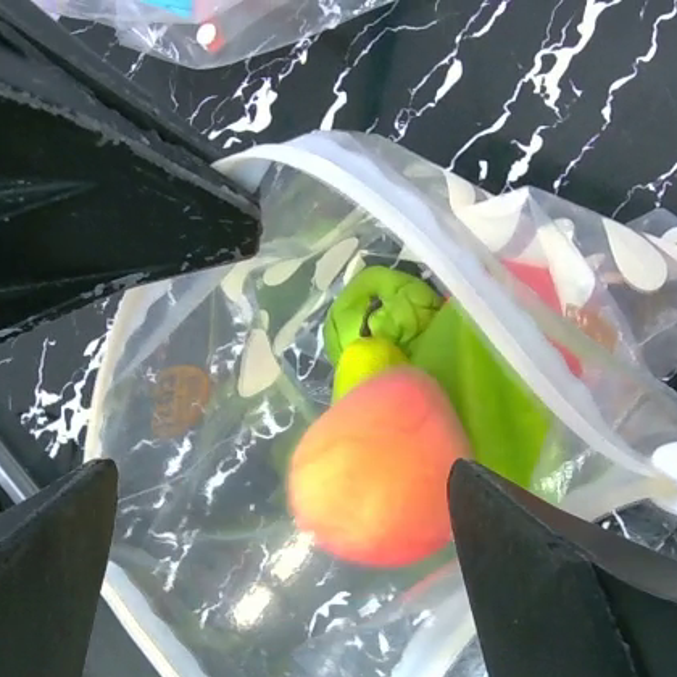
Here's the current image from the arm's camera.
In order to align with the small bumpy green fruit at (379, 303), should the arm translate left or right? right
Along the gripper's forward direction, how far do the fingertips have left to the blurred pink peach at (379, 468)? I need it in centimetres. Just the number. 3.8
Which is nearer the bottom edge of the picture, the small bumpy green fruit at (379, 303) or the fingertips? the fingertips
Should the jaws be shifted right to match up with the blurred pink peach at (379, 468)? yes
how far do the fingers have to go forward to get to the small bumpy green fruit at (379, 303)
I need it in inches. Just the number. 5.1
